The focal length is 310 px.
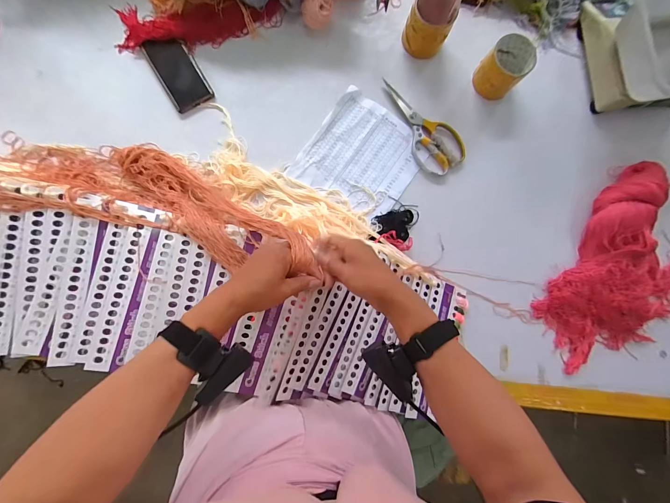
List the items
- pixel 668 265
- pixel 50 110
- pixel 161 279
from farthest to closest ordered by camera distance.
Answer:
pixel 668 265 → pixel 50 110 → pixel 161 279

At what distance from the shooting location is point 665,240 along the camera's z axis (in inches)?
26.03

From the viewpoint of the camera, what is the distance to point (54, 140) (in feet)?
1.866

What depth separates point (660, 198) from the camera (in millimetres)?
584

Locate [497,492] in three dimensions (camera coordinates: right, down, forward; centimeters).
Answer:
(14.9, 22.1, 28.2)

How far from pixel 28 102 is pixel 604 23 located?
111.7cm

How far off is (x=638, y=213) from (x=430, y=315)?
0.550 metres

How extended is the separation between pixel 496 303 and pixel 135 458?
1.992 ft

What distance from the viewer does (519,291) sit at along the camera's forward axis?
0.615 m

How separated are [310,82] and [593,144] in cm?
59.1

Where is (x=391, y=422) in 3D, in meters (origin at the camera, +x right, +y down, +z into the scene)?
(0.090, 0.274, 0.493)

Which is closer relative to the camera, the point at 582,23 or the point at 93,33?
the point at 93,33

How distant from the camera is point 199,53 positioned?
0.597 metres

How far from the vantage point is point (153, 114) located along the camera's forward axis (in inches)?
22.93

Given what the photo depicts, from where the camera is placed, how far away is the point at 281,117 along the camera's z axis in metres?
0.634

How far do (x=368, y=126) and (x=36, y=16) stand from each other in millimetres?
662

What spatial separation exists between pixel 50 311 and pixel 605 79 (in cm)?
107.6

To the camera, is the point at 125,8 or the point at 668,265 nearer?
the point at 125,8

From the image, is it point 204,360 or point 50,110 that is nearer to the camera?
point 204,360

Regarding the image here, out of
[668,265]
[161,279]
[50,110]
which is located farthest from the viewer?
[668,265]

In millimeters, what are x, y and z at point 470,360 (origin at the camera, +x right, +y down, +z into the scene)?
(144, 115, 327)

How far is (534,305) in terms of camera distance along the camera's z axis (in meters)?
0.613

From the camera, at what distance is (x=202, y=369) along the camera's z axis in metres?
0.327
